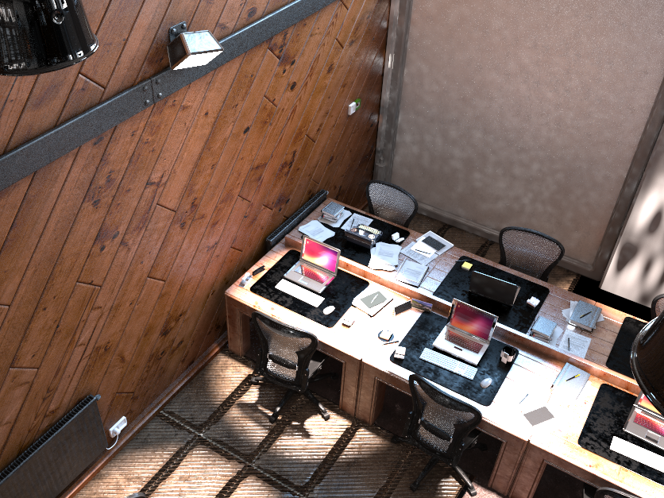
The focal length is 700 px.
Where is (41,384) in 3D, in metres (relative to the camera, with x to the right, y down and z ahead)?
(-1.93, 0.90, 4.62)

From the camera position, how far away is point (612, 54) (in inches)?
249

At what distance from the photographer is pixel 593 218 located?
7.26 meters

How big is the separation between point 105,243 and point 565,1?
4.47m

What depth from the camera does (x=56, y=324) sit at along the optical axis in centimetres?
453

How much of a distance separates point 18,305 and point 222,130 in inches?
79.3

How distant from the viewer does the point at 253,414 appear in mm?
5993

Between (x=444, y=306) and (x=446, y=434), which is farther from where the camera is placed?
(x=444, y=306)

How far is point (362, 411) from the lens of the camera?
19.4 ft

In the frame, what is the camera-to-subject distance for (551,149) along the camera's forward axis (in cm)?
711

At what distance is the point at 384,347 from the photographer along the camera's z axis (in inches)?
223

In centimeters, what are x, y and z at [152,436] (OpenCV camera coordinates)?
(-149, 155, 577)

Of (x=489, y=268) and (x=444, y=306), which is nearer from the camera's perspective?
(x=444, y=306)

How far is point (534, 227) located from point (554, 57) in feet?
6.18

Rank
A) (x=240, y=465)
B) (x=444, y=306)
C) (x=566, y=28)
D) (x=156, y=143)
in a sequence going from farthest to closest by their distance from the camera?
(x=566, y=28)
(x=444, y=306)
(x=240, y=465)
(x=156, y=143)

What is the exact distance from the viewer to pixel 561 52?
655cm

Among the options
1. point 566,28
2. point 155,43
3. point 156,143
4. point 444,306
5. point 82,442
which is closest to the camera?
point 155,43

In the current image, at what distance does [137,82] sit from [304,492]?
3.28 metres

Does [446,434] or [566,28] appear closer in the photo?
[446,434]

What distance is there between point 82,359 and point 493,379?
3.06m

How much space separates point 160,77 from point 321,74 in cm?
221

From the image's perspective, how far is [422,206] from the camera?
828 cm

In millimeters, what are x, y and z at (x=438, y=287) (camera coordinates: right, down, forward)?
(940, 344, 6236)
